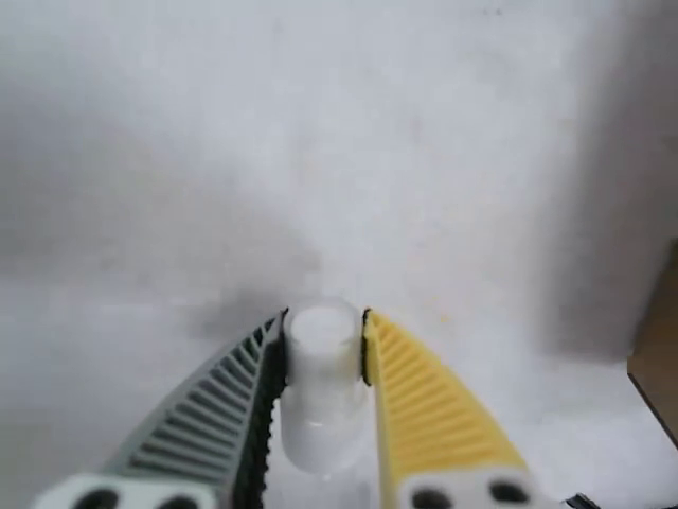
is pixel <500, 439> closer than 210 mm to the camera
Yep

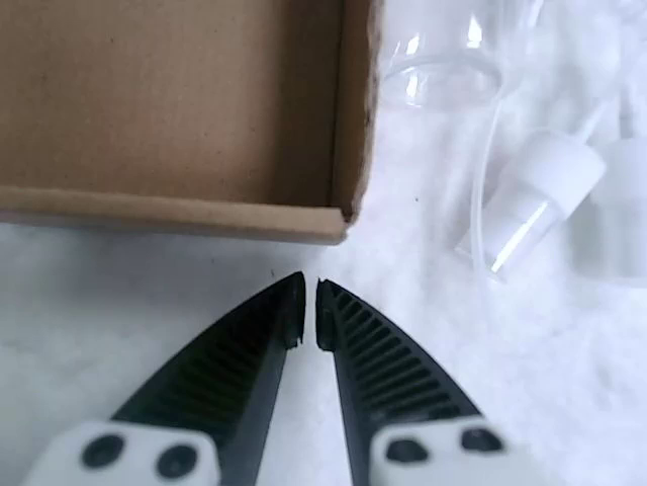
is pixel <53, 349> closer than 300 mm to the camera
Yep

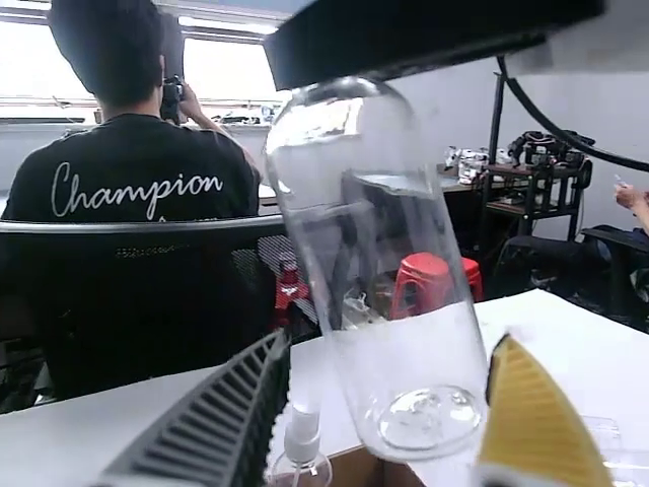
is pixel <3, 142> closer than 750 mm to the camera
Nope

